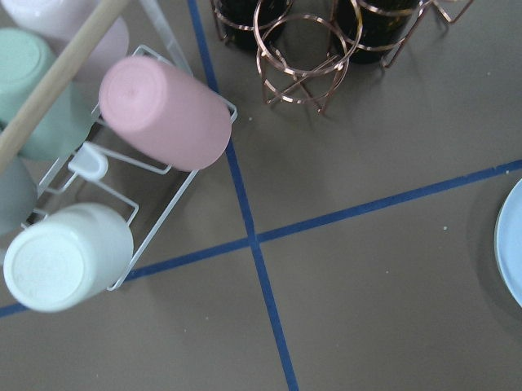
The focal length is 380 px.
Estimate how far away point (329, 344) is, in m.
0.386
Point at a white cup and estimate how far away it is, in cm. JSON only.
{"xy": [73, 254], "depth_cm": 24.6}
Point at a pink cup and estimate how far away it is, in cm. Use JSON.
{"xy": [165, 113], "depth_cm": 25.9}
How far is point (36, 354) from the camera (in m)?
0.394
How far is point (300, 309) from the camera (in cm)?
39.1
